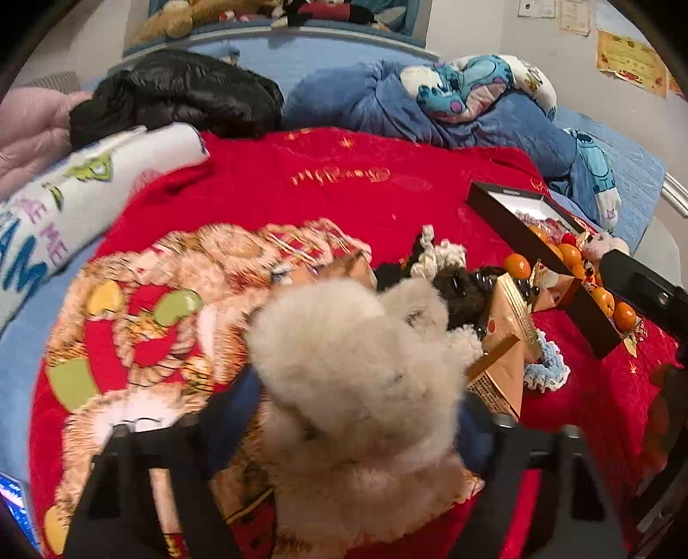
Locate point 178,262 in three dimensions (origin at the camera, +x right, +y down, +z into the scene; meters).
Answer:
(-0.137, -0.028, 0.186)

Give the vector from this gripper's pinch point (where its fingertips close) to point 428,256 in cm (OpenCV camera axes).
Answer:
(5.3, -5.9, 2.6)

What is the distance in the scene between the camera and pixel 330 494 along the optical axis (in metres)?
0.098

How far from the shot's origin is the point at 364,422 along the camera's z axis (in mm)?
84

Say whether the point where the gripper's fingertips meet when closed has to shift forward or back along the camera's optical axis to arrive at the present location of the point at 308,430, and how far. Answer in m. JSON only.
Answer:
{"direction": "back", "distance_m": 0.030}

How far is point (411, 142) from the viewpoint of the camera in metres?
0.562

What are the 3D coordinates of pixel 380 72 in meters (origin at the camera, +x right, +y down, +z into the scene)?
(0.112, -0.692, 0.592)

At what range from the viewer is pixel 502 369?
0.372 feet

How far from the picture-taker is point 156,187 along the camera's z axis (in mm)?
249

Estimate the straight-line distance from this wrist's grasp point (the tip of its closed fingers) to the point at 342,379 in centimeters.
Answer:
4.7

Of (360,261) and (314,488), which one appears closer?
(314,488)

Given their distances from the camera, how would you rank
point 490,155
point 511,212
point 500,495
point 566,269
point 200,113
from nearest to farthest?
point 500,495
point 566,269
point 511,212
point 200,113
point 490,155

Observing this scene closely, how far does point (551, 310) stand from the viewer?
0.210 m

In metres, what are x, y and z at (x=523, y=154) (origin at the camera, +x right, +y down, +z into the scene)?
(0.489, -0.385, 0.521)

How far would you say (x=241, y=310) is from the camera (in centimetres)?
17.1

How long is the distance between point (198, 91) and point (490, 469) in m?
0.742

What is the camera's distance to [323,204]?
0.305 metres

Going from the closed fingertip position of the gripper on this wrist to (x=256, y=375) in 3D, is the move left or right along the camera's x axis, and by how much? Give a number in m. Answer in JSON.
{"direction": "left", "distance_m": 0.034}

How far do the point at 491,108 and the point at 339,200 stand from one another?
25.88 inches

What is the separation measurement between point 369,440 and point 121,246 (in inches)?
10.32

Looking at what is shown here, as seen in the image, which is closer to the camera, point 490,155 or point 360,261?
point 360,261

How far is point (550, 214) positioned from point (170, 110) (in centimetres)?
85.5

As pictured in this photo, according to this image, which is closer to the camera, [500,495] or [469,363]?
[500,495]

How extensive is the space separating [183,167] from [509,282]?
1.378 ft

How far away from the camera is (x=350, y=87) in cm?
54.5

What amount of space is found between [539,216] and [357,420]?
509 millimetres

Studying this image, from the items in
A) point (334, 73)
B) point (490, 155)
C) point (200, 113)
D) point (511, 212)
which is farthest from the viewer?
point (490, 155)
